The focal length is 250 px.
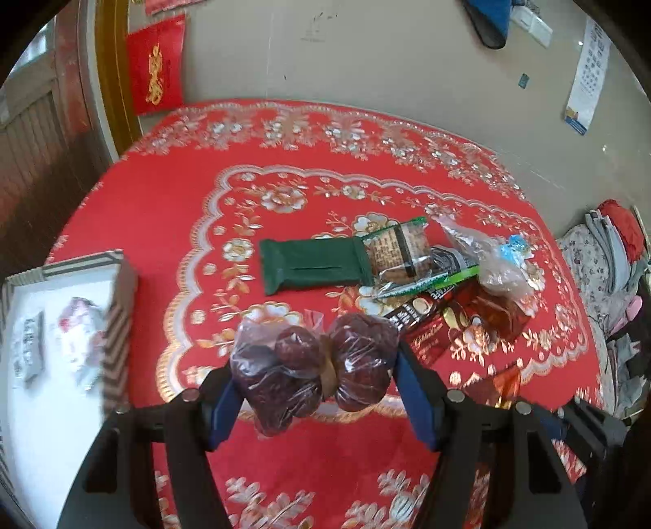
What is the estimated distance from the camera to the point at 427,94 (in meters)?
0.45

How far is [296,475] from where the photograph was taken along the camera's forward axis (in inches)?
5.01

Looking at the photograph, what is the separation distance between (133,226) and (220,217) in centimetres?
10.6

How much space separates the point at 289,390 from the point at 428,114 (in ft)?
2.23

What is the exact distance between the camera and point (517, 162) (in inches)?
22.22

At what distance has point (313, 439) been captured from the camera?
5.65 inches

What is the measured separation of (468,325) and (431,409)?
0.17m

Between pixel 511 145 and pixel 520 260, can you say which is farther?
pixel 511 145

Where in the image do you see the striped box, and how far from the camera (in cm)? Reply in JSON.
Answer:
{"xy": [118, 309], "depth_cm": 14.0}

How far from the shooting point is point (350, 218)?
0.26 metres

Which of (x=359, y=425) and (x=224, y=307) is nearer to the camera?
(x=359, y=425)

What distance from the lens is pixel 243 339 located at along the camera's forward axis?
3.60 inches

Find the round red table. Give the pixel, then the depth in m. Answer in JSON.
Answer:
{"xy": [163, 212], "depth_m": 0.229}

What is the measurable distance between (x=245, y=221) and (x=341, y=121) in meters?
0.33

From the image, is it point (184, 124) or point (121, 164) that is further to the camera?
point (184, 124)

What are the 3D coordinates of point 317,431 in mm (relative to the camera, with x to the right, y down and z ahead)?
(-3, 102, 147)

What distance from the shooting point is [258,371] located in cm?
8.4

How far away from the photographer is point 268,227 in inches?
9.25

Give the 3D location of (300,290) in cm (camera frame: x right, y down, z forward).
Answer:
(-1.8, 0.9, 20.3)
